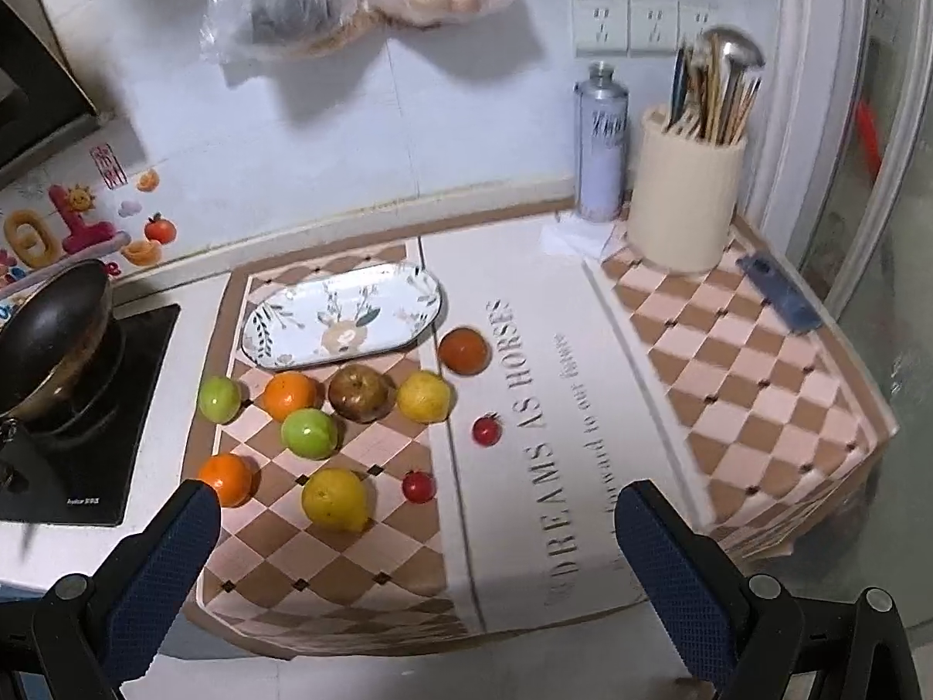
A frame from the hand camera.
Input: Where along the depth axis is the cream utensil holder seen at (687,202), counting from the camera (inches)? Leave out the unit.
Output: 20.1
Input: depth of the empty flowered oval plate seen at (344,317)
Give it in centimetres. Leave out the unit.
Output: 63.9
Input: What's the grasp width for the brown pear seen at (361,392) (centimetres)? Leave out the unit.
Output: 7.5
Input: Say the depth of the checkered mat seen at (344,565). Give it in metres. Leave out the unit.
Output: 0.423
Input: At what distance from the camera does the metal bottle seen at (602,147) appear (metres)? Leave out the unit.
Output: 0.597
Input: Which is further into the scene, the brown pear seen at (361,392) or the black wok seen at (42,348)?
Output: black wok
